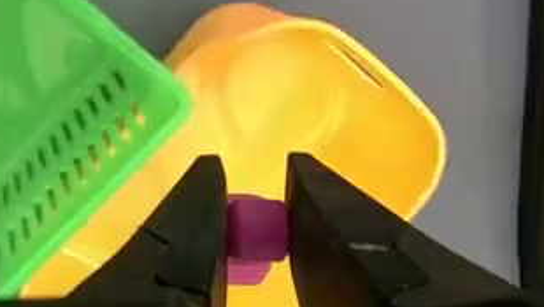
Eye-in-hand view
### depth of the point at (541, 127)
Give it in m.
0.304 metres

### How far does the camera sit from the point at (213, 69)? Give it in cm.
23.0 centimetres

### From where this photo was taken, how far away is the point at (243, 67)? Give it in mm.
234 millimetres

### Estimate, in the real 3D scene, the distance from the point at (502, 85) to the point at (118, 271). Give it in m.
0.269 metres

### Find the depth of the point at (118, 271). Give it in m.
0.064 metres

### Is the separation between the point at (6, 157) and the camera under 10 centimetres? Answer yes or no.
no

